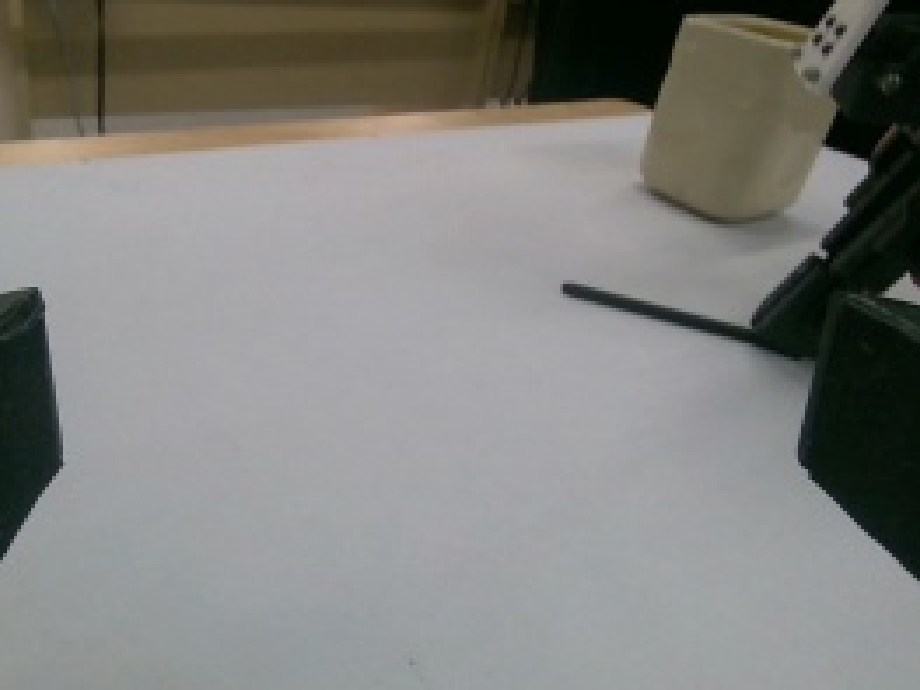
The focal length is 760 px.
Prompt: Determine the physical width of the cup.
A: 22.3 cm
B: 14.5 cm
C: 9.4 cm
D: 34.3 cm
Response: C: 9.4 cm

Prompt: Guess how far the cup is from the lens.
A: 43.2 cm
B: 25.7 cm
C: 72.7 cm
Response: A: 43.2 cm

